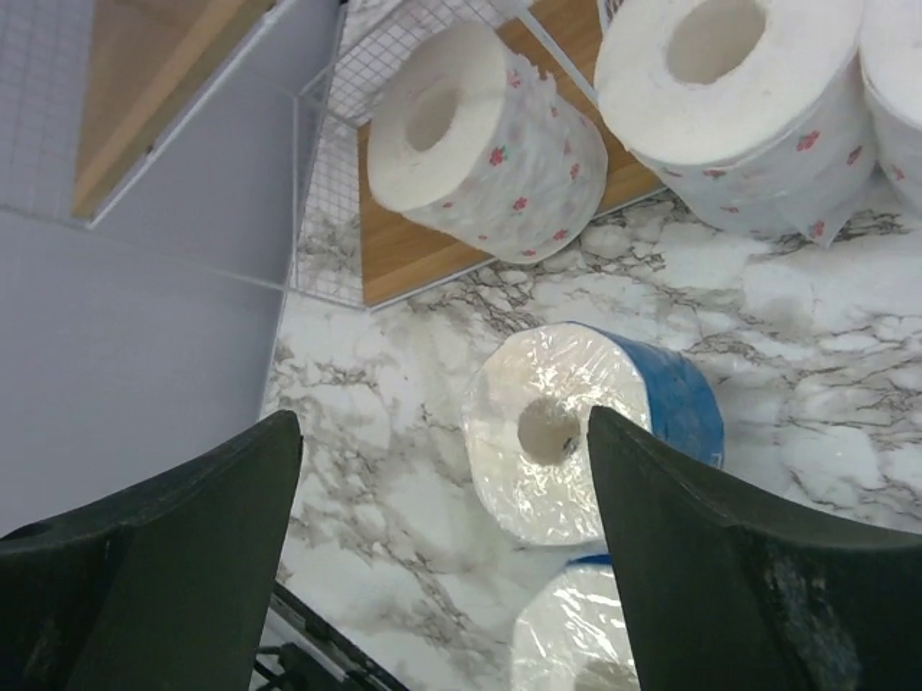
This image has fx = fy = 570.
What does the roll at pixel (481, 154) measure across? [centimetres] Digits only.
Answer:
10.2
Give me the depth of the roll at pixel (481, 154). [centimetres] Digits only.
Answer:
29.5
